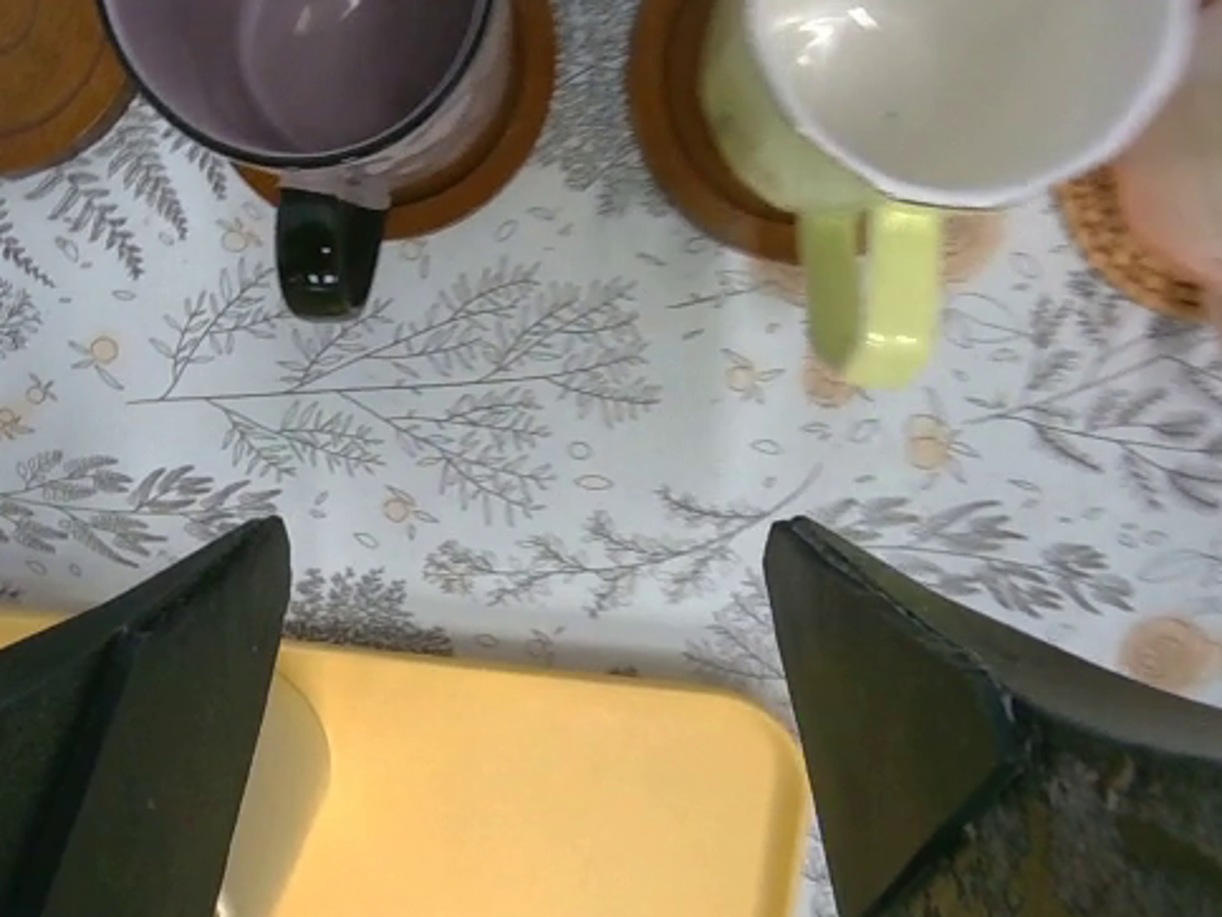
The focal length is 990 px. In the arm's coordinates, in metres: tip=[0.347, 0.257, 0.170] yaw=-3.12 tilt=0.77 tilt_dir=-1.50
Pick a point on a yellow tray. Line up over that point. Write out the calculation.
Yellow tray: pixel (536, 839)
Spot straight below the gripper: (556, 424)
Gap right in the image ≈ -0.007 m
Gap up in the image ≈ -0.140 m
Image right, in the arm's axes = (cos(yaw), sin(yaw)) = (cos(-3.12), sin(-3.12)) = (-1.000, -0.022)
Image up, in the arm's axes = (-sin(yaw), cos(yaw)) = (0.022, -1.000)
Move = gap right × image right + gap up × image up = -0.007 × (-1.000, -0.022) + (-0.140) × (0.022, -1.000) = (0.004, 0.140) m
Goal = tip + move = (0.347, 0.257) + (0.004, 0.140) = (0.351, 0.397) m
Length of the move = √(0.004² + 0.140²) = 0.140 m
Already lined up (within 0.02 m)? 0.140 ≥ 0.02, so no
